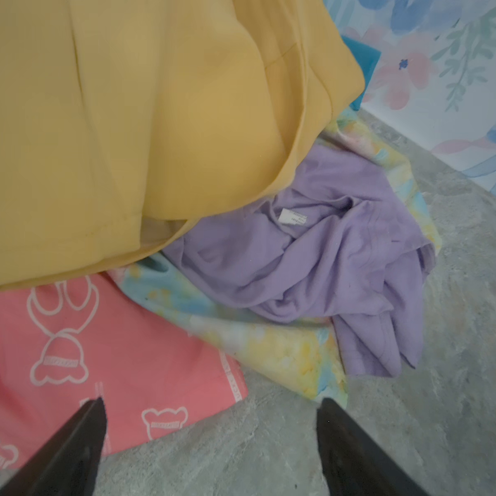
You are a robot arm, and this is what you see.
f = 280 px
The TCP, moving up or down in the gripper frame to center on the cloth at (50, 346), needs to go 2.9 centimeters down.
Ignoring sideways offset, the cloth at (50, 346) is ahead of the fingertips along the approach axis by 6.1 centimeters.
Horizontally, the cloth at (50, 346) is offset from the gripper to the left.
